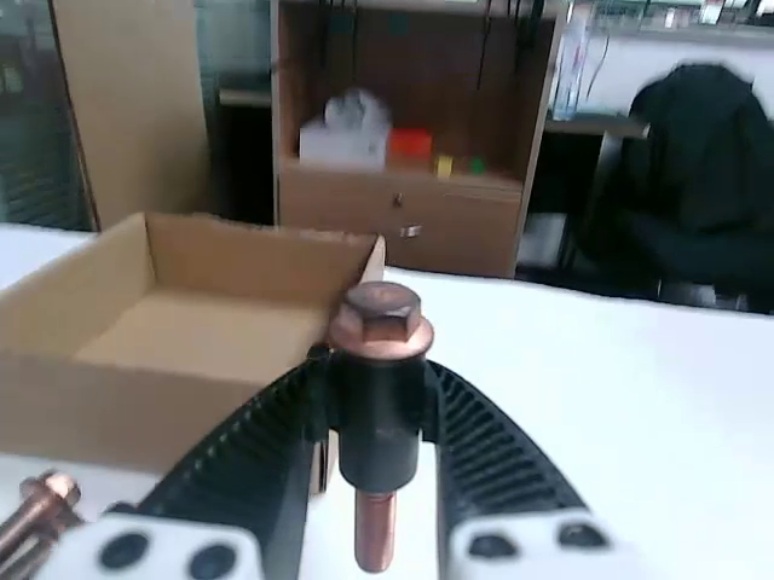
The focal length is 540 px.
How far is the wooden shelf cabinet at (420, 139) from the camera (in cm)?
112.3
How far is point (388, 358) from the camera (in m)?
0.11
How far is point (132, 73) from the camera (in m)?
1.20
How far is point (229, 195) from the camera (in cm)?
171.6
